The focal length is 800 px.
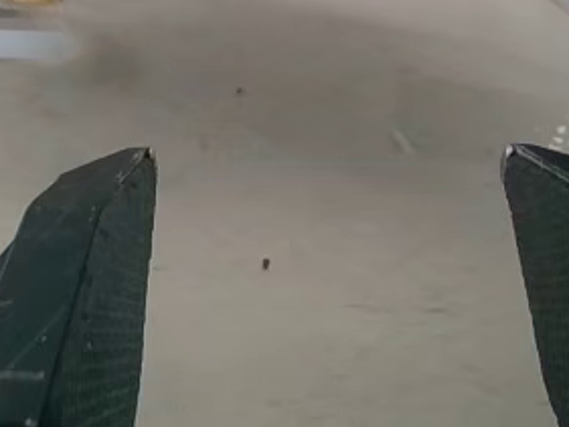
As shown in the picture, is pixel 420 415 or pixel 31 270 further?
pixel 420 415

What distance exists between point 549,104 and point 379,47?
6.8 centimetres

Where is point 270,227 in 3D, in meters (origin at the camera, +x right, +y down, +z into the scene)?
(-0.004, 0.004, 0.239)

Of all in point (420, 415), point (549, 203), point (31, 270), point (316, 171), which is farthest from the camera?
point (316, 171)

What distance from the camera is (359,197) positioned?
25.3cm

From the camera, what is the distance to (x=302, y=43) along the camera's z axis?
301 mm

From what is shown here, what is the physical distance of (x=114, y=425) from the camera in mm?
76

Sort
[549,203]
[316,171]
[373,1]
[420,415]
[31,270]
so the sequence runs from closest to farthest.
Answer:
[31,270]
[549,203]
[420,415]
[316,171]
[373,1]

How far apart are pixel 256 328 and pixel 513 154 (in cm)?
12.5

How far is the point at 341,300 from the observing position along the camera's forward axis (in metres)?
0.226

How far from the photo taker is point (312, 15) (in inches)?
12.36

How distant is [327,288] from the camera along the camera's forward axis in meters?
0.228

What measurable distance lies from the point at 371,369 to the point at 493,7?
196mm

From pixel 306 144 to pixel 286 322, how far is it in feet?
0.228

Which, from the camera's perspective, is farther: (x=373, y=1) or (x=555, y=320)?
(x=373, y=1)

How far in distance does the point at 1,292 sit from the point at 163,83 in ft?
0.693

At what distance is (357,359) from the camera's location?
8.49 inches

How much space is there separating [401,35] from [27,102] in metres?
0.148

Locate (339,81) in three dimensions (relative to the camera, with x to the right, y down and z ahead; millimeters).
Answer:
(20, -49, 290)

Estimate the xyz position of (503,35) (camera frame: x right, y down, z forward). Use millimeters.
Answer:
(92, -75, 330)

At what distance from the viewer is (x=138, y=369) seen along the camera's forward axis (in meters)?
0.087

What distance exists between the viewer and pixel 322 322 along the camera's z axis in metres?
0.221
